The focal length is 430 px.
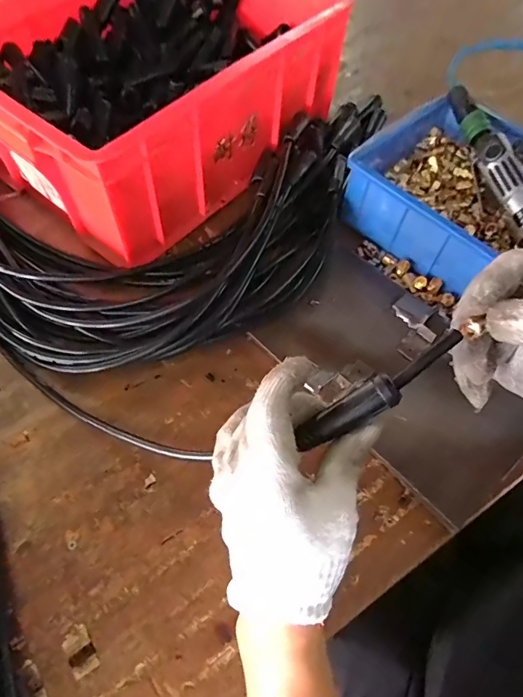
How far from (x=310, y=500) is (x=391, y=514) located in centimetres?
18.1

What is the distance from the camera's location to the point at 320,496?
242 mm

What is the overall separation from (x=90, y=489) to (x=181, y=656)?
16.2 centimetres

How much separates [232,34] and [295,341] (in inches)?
17.59

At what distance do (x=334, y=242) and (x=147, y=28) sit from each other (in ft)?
1.26

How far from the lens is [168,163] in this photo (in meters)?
0.47

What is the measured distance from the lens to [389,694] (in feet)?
1.23

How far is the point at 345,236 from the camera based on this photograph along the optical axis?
1.806ft

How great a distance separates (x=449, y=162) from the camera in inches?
22.46

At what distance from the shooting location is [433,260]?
1.651 feet

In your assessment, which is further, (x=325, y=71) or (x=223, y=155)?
(x=325, y=71)

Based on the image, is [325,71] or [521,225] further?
[325,71]

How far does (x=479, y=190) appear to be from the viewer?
1.789 ft

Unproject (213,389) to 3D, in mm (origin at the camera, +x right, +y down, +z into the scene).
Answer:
(-51, 47, 440)

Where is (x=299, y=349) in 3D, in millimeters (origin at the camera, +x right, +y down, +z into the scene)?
(40, 7, 458)

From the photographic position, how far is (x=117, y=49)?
0.61 meters

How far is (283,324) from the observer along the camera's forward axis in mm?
475

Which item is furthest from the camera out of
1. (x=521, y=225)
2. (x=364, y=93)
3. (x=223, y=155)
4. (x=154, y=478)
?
(x=364, y=93)

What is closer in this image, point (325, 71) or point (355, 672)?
point (355, 672)

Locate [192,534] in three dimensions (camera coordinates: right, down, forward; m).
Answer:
(-0.062, 0.168, 0.356)

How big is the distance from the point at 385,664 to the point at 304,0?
31.07 inches

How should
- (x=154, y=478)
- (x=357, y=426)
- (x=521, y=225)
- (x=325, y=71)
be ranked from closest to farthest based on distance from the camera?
1. (x=357, y=426)
2. (x=154, y=478)
3. (x=521, y=225)
4. (x=325, y=71)
